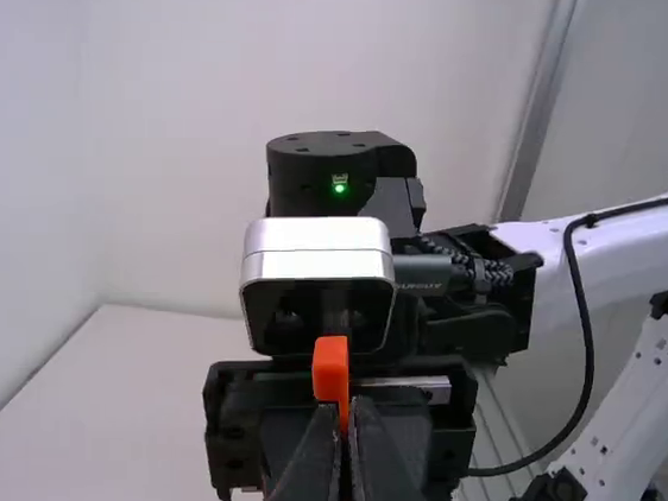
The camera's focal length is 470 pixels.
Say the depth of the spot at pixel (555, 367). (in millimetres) 1010
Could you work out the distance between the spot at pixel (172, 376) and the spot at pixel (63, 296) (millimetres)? 255
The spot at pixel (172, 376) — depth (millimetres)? 792
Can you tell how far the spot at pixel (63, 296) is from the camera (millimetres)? 838
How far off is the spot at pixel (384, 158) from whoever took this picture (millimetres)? 220
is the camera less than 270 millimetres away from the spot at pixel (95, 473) no
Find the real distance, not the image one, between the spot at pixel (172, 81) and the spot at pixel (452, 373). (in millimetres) 784
